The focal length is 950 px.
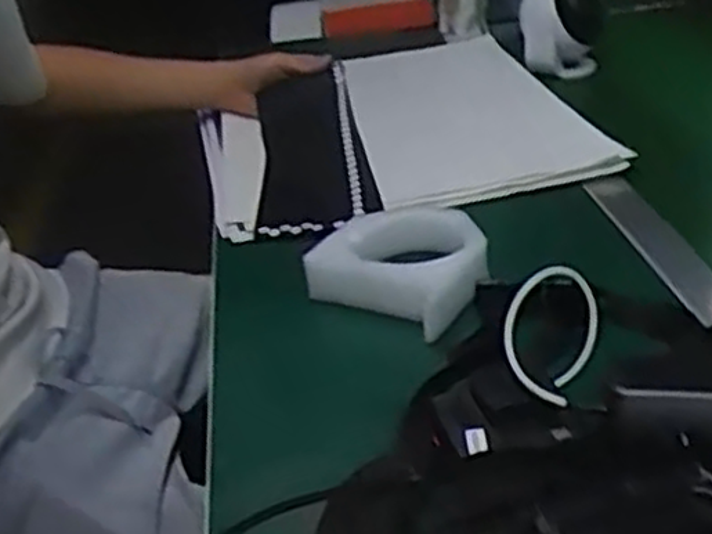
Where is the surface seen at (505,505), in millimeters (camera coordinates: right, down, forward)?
(77, 123, 490)

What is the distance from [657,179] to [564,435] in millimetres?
1123

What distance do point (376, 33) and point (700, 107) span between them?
0.519m

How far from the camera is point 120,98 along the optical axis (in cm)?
113.0

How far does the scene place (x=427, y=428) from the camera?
22.30 inches

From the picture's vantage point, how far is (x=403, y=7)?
4.686 ft

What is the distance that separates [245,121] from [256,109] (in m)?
0.021

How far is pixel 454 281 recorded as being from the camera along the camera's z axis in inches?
27.90

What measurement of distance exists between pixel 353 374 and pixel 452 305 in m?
0.096

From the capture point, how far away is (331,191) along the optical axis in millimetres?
1172

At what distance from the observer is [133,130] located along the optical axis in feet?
3.785

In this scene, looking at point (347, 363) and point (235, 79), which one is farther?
point (235, 79)

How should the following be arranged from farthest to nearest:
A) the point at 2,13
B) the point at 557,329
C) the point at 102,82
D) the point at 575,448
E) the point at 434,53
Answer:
1. the point at 434,53
2. the point at 102,82
3. the point at 2,13
4. the point at 557,329
5. the point at 575,448

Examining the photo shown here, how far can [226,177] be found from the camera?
3.846 ft

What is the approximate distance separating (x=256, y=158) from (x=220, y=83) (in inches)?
3.96

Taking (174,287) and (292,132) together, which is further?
(292,132)

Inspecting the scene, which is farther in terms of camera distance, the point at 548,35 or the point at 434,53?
the point at 434,53

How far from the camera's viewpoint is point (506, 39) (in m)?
1.571

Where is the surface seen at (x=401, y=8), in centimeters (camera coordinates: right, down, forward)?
(6.8, -38.6, 142.5)

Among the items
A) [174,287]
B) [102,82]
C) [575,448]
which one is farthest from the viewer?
[102,82]

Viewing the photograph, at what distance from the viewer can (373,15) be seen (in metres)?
1.490

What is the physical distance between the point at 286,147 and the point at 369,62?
0.276 m

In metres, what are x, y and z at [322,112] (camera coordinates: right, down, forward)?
(-0.038, -0.179, 1.110)
